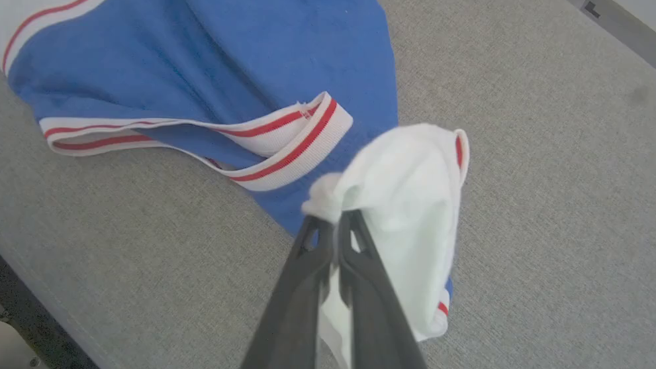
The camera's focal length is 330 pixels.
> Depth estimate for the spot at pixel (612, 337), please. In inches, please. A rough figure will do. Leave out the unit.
8
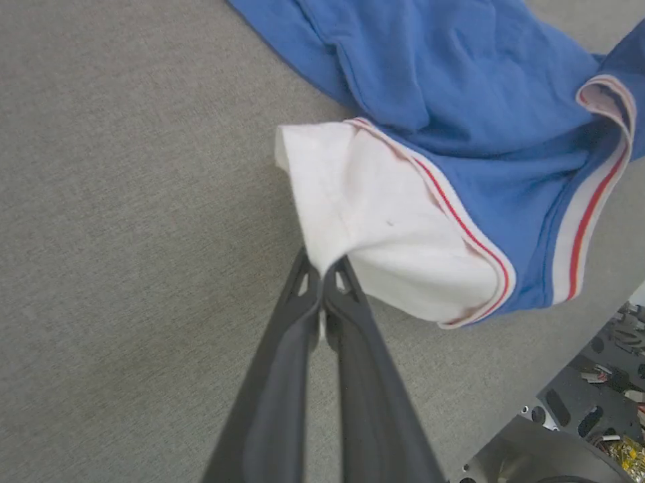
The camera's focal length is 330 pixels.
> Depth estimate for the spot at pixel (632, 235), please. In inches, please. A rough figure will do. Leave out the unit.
11
